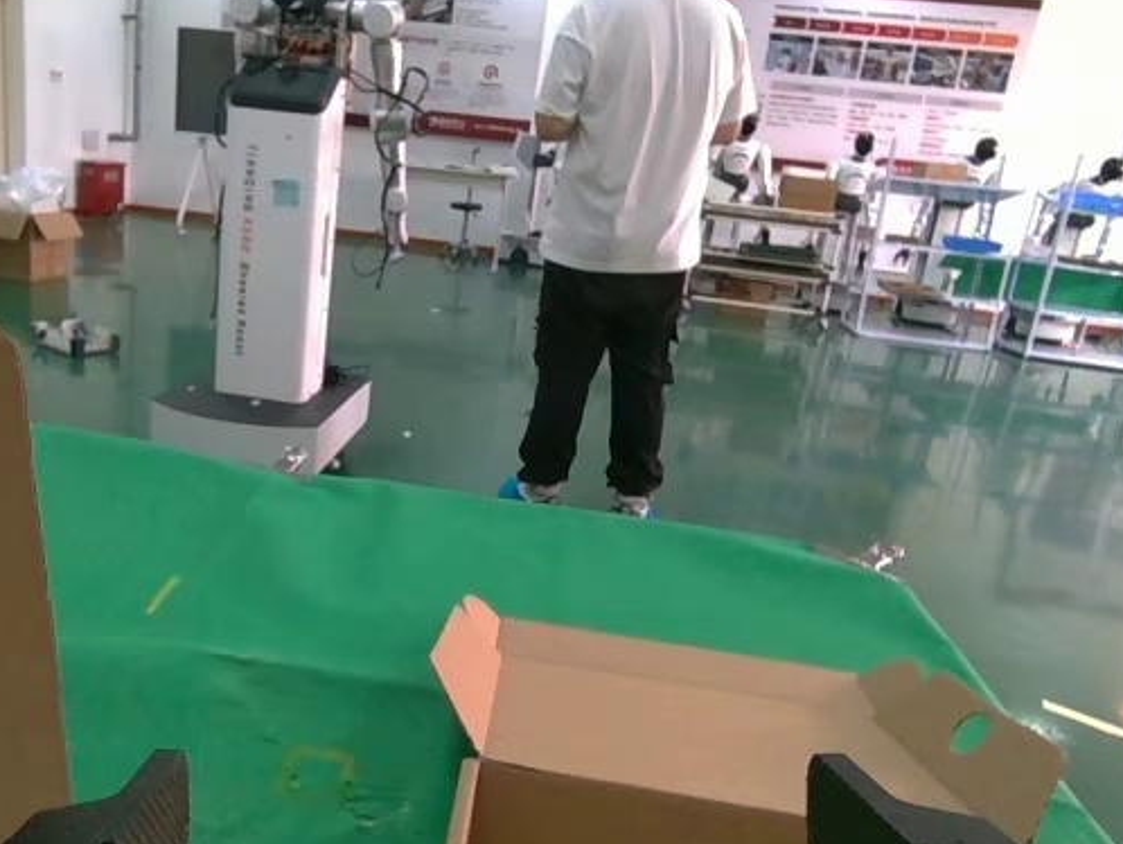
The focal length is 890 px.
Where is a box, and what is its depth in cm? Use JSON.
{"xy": [720, 766], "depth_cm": 47.6}
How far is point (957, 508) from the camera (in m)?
3.040
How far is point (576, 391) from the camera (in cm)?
222.9
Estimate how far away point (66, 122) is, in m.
6.802
